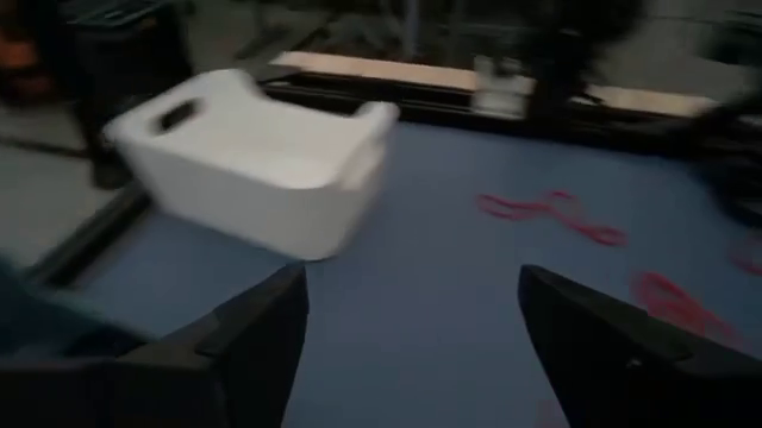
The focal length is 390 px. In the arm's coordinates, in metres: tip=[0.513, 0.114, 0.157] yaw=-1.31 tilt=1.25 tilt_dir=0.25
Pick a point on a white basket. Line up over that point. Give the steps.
White basket: at (244, 178)
Spot straight below the gripper: below the image
Error right in the image ≈ -0.102 m
Error up in the image ≈ 0.145 m
Image right, in the arm's axes = (cos(yaw), sin(yaw)) = (cos(-1.31), sin(-1.31)) = (0.258, -0.966)
Image up, in the arm's axes = (-sin(yaw), cos(yaw)) = (0.966, 0.258)
Move = error right × image right + error up × image up = -0.102 × (0.258, -0.966) + 0.145 × (0.966, 0.258) = (0.114, 0.136) m
Target = tip + move = (0.513, 0.114) + (0.114, 0.136) = (0.627, 0.250) m
Length of the move = √(0.114² + 0.136²) = 0.177 m
Lined up already (within 0.02 m)? 0.177 ≥ 0.02, so no
